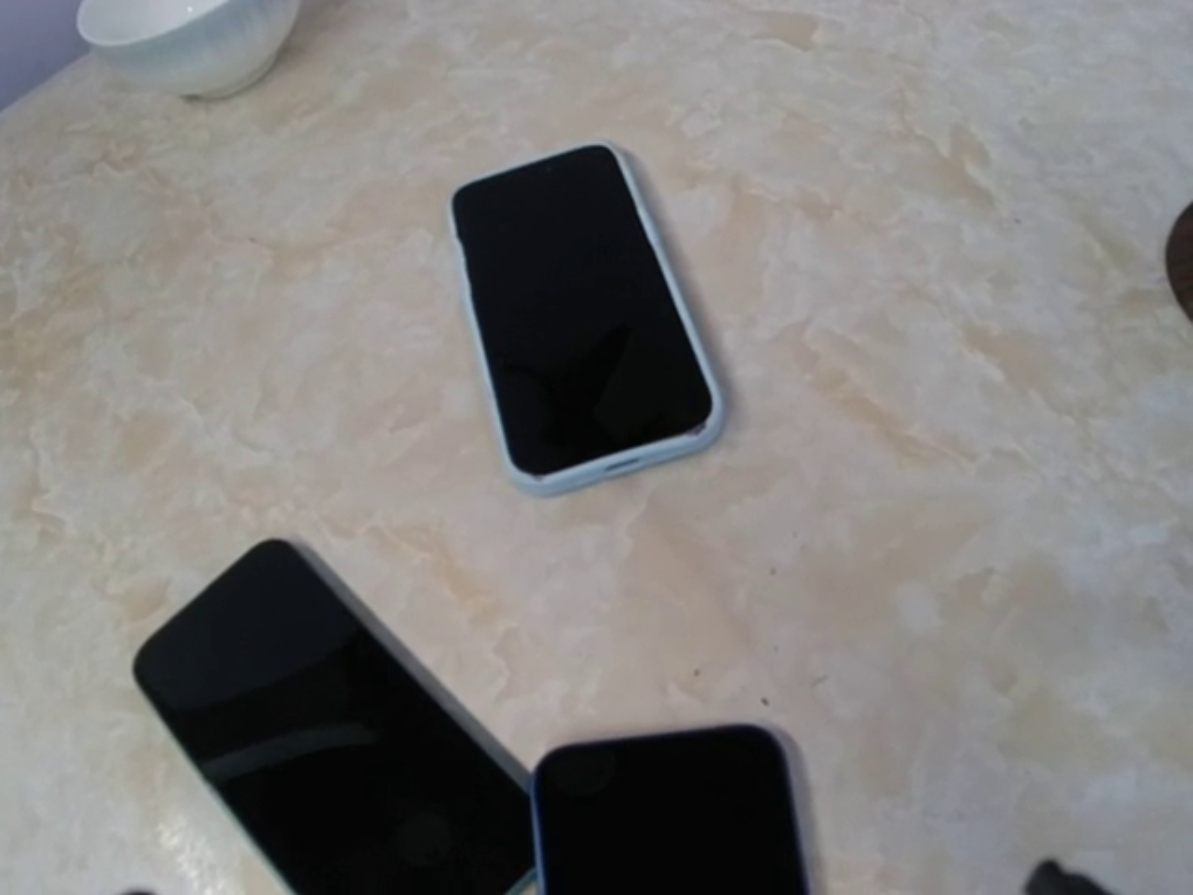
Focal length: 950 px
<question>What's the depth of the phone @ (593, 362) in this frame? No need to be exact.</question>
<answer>Its depth is about 33 centimeters.</answer>
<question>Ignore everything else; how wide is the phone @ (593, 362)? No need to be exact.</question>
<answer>Something like 7 centimeters.</answer>
